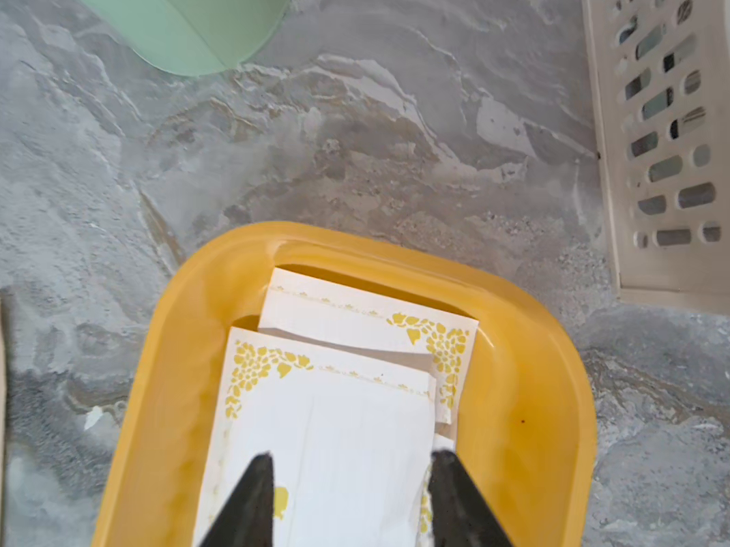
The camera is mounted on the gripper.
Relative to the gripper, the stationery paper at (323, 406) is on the left.
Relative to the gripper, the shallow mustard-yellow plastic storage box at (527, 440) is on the right.
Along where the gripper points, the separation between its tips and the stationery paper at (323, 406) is 9 centimeters.
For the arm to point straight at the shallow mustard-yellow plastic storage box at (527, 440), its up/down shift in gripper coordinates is 8 centimeters down.
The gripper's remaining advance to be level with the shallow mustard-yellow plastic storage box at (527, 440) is 7 centimeters.
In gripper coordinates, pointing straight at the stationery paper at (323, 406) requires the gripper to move down.
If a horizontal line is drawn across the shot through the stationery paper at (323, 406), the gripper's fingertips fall below it.
